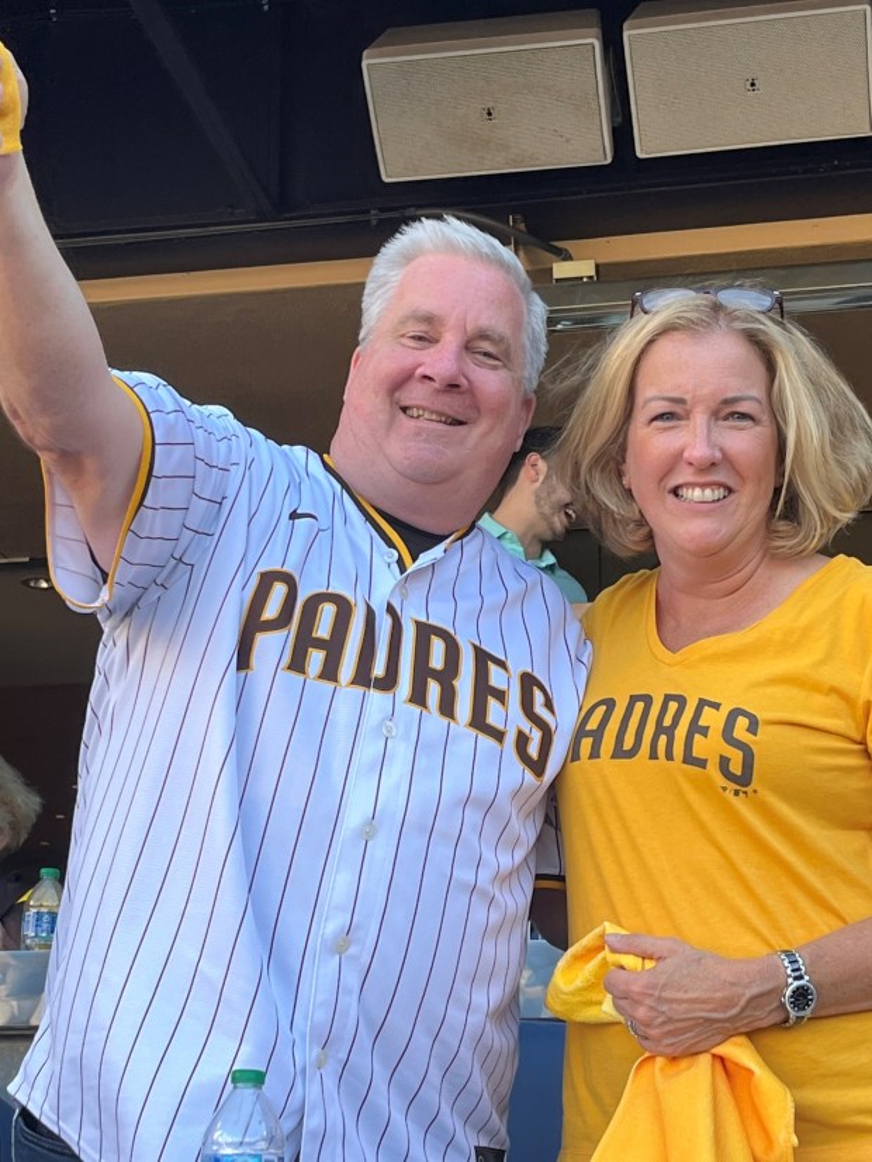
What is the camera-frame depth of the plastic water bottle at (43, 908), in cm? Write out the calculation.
Edges: (48, 867), (33, 950)
Real span across the line of sight ≈ 25.3 cm
Span in the image = √((48 - 33)² + (950 - 867)²) = 84 px
Focal length ≈ 1490 px
Depth = focal length × real span / span in the image = 1490 × 25.3 / 84 = 448.8 cm
